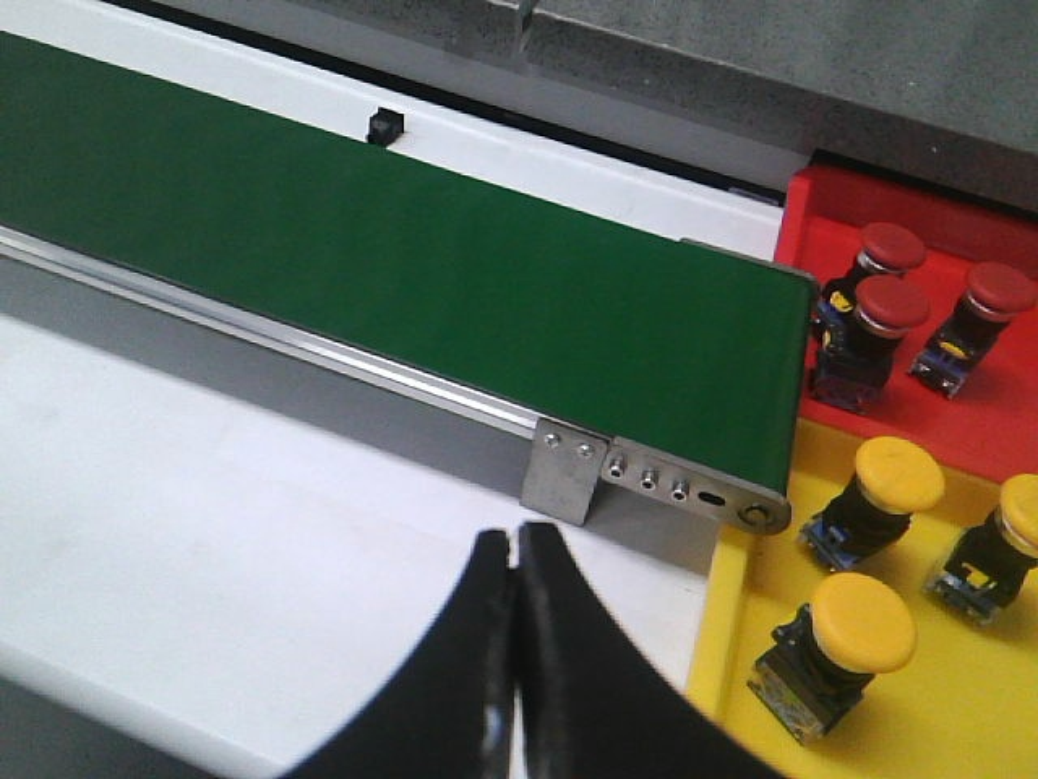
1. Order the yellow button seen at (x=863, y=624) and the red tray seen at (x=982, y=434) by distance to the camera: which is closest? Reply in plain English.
Comparing how far the yellow button seen at (x=863, y=624) and the red tray seen at (x=982, y=434) are from the camera, the nearer is the yellow button.
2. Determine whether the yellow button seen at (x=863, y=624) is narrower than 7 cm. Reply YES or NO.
YES
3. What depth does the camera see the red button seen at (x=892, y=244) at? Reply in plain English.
The red button seen at (x=892, y=244) is at a depth of 44.9 cm.
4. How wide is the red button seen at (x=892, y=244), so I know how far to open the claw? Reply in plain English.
The red button seen at (x=892, y=244) is approximately 3.4 cm in width.
